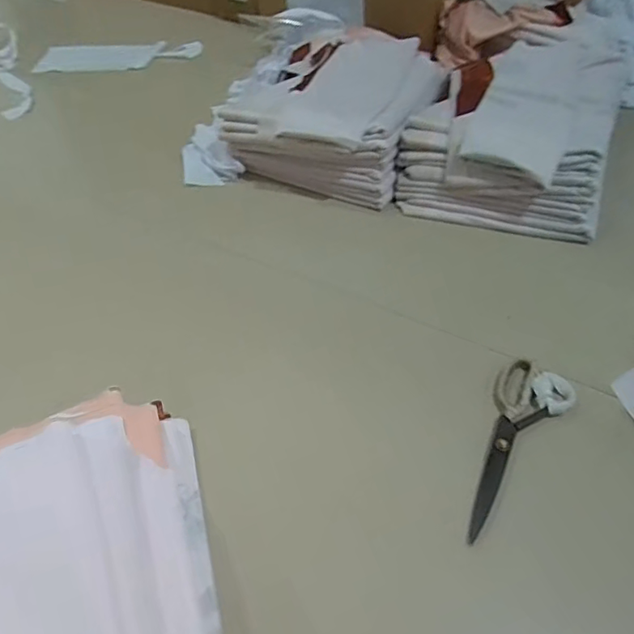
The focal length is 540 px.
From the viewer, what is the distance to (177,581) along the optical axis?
442 mm

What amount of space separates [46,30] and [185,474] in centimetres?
172.1

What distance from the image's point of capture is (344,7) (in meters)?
1.14

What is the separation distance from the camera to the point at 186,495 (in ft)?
1.79

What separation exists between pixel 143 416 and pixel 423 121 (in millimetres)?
609

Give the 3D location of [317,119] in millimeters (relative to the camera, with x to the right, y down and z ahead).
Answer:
(0, -309, 869)

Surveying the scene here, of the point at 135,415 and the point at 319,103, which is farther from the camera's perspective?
the point at 319,103

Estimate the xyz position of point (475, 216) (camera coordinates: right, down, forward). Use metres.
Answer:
(0.253, -0.159, 0.871)

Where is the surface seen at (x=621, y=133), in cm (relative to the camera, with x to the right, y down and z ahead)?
(58.9, -35.4, 106.6)

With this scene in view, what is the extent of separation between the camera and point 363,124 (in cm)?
85.3

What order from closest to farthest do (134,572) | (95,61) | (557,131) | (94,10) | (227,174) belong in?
1. (134,572)
2. (557,131)
3. (227,174)
4. (95,61)
5. (94,10)

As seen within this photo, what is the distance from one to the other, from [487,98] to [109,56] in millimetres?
876

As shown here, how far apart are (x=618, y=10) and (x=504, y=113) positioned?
53.9 centimetres

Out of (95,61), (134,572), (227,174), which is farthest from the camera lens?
(95,61)

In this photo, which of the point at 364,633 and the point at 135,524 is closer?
the point at 135,524

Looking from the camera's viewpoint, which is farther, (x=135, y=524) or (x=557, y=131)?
(x=557, y=131)

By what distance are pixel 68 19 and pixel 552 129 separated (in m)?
1.57

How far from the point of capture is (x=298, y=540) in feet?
2.01

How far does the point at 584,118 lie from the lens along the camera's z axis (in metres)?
0.82

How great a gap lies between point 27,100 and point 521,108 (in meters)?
0.95

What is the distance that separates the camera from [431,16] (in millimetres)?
1069

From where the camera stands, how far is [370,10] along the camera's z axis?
1101 mm

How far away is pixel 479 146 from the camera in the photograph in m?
0.80
